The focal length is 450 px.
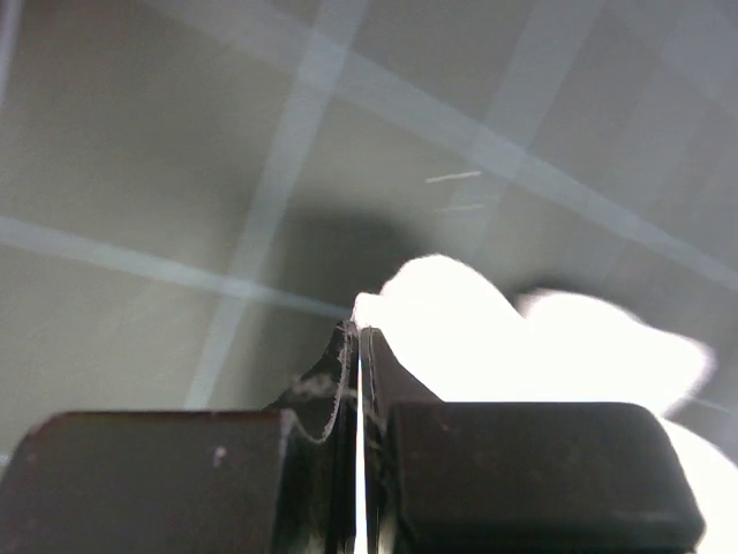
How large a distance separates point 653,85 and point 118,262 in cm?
32.4

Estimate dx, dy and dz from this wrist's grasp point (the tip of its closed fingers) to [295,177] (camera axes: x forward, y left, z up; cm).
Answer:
(6.8, 3.2, 6.7)

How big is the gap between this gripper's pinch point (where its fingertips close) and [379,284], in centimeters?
10.9

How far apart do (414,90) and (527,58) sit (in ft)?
0.229

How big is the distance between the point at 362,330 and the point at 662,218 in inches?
11.81

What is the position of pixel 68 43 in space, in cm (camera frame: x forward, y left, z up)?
(16.7, 11.2, 8.8)

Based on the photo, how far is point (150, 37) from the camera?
175 millimetres

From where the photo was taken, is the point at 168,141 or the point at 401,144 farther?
the point at 401,144

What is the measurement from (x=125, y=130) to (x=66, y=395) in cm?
12.6

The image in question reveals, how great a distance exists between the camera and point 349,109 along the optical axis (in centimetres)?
21.6

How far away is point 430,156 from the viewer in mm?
241

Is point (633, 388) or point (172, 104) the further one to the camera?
point (633, 388)

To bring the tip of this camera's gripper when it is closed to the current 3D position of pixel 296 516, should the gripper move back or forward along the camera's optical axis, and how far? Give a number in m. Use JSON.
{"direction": "back", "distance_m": 0.109}

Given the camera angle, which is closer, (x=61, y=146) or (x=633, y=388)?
(x=61, y=146)

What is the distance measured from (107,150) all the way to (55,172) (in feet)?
0.070

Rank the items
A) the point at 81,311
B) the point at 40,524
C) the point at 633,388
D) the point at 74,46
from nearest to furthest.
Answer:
the point at 40,524, the point at 74,46, the point at 81,311, the point at 633,388

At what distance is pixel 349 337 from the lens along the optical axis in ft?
0.416

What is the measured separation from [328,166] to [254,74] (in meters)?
0.052

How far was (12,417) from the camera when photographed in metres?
0.206

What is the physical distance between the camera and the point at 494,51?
9.19 inches

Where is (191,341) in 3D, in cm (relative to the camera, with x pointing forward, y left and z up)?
(22.6, 8.9, -3.1)

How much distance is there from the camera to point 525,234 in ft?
0.937

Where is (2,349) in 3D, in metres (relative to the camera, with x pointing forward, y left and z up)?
(0.194, 0.159, -0.030)

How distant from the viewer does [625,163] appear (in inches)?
11.72

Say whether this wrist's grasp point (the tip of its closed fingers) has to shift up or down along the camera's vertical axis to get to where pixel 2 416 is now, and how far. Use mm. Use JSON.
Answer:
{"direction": "down", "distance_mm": 44}

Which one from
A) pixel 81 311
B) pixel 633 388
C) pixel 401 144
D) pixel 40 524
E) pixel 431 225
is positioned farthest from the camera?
pixel 633 388

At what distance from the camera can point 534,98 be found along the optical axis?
0.830 ft
